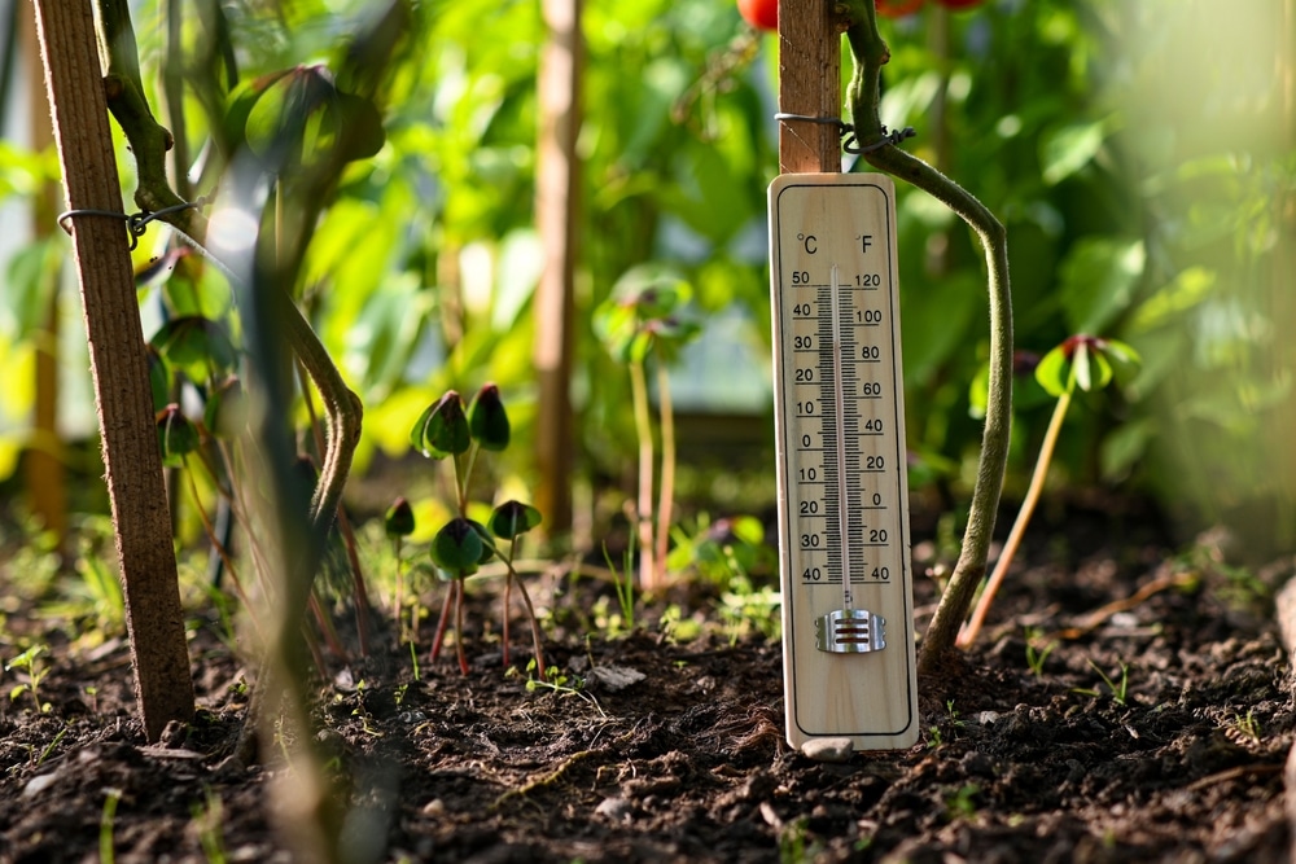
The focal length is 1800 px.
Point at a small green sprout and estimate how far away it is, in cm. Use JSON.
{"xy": [633, 345], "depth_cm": 80.4}
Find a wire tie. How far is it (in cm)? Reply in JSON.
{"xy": [130, 219], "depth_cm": 61.0}
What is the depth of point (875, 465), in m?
0.62
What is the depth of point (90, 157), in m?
0.61
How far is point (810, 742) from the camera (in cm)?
61.3
